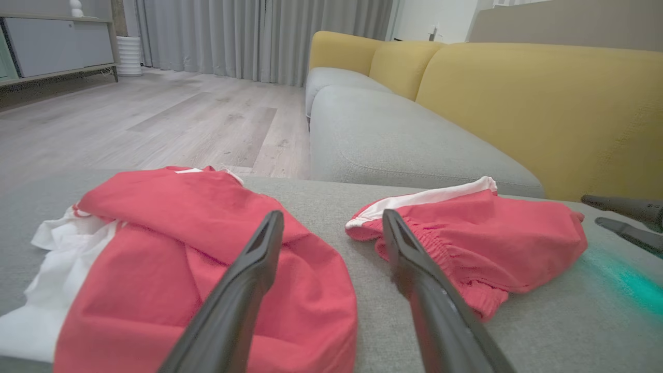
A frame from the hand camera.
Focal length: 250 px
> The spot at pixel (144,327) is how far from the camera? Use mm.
109 mm, roughly.
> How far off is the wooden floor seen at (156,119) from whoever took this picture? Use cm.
The wooden floor seen at (156,119) sits about 151.6 cm away.
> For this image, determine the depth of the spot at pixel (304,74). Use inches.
I'd say 128.9 in.
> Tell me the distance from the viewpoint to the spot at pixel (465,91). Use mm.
1059 mm from the camera.
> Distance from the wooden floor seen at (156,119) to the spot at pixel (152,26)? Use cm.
That's roughly 222.6 cm.
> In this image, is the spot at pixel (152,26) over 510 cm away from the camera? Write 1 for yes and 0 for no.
0
